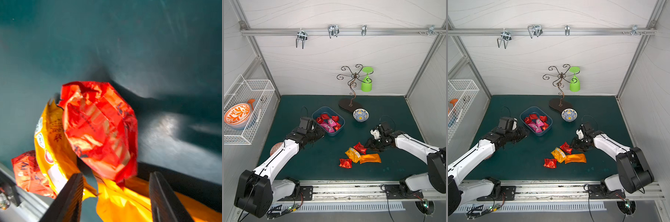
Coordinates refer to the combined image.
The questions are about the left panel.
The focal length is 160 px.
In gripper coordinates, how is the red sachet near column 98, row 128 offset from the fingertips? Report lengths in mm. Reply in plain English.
Travel 11 millimeters left, 25 millimeters up and 22 millimeters forward.
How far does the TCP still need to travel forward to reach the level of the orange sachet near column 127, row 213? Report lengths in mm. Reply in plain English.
Approx. 17 millimeters.
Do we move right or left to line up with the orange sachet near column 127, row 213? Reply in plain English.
The orange sachet near column 127, row 213? right.
